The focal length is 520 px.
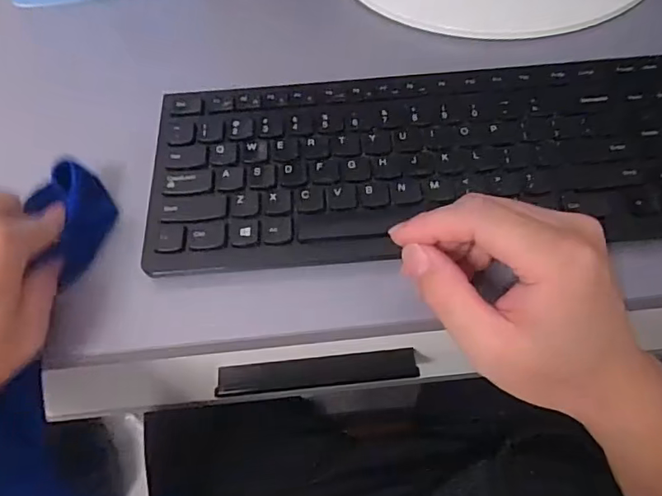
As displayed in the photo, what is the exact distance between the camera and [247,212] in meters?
0.308

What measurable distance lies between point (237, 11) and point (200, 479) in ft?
1.370

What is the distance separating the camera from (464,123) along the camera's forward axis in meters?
0.323

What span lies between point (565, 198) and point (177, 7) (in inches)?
14.83

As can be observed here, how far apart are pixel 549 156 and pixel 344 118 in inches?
5.05

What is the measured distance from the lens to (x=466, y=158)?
31.2 centimetres

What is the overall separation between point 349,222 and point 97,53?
1.039ft

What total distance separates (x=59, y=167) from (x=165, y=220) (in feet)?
0.232

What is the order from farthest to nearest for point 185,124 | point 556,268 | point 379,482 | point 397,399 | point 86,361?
point 397,399
point 379,482
point 185,124
point 86,361
point 556,268

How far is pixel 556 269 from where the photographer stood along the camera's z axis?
0.675 feet

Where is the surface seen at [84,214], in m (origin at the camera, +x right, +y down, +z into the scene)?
(-0.144, -0.020, 0.317)

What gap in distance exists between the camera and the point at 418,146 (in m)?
0.319

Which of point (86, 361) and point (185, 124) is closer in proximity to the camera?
point (86, 361)

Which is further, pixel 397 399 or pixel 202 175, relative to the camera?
pixel 397 399

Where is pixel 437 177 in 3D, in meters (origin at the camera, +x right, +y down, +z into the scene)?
(0.064, -0.042, 0.307)

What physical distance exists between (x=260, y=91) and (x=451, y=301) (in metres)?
0.200

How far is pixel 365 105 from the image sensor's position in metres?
0.335

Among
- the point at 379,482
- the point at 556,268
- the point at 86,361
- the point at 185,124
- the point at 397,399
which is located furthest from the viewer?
the point at 397,399

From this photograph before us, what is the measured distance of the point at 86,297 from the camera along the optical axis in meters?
0.309

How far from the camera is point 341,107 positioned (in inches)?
13.26

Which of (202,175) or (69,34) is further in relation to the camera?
(69,34)

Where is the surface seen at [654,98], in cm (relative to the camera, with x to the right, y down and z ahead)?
(20.5, -9.5, 31.8)

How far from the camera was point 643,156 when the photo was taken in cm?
29.8
